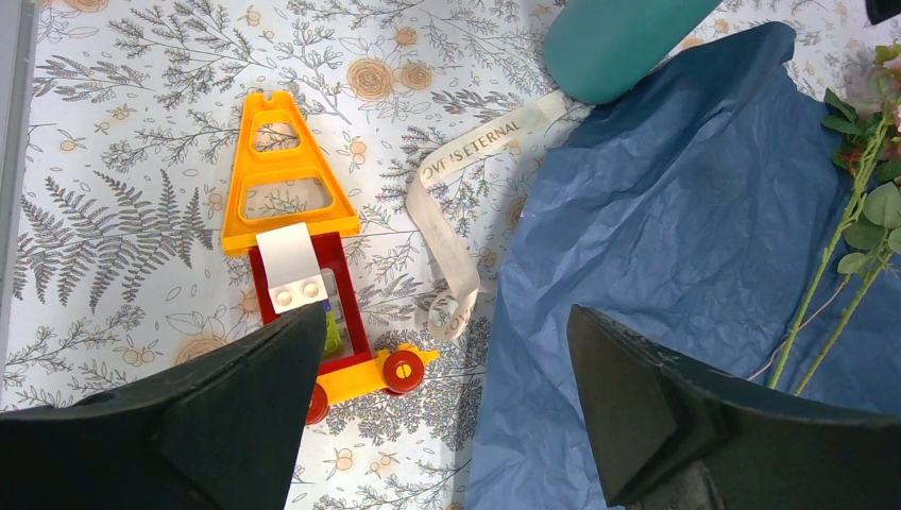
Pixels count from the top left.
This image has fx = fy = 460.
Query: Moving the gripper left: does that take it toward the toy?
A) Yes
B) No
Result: A)
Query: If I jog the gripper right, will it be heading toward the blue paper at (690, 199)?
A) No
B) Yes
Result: B)
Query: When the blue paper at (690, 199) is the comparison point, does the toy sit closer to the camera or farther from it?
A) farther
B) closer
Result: B)
